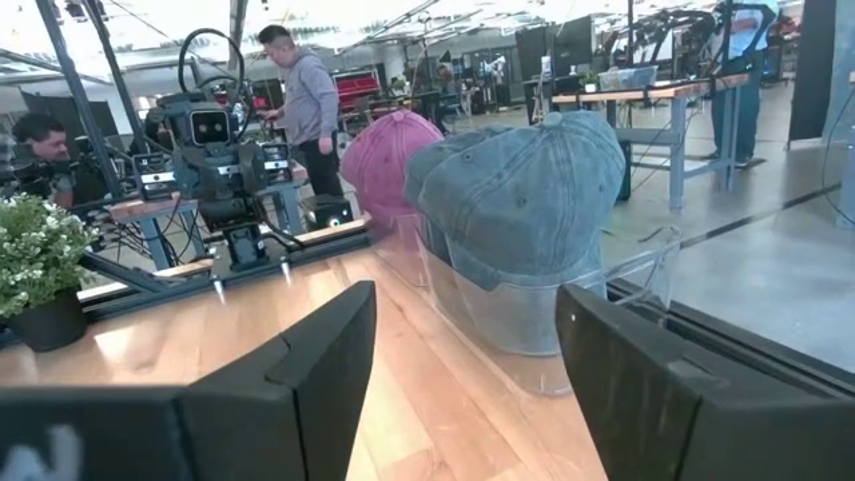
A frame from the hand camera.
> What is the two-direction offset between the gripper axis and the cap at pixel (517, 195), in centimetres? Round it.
right 6cm, down 3cm
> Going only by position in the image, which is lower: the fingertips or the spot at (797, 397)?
the spot at (797, 397)
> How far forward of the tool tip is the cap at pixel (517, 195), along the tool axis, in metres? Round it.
around 0.25m
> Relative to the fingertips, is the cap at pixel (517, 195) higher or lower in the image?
higher
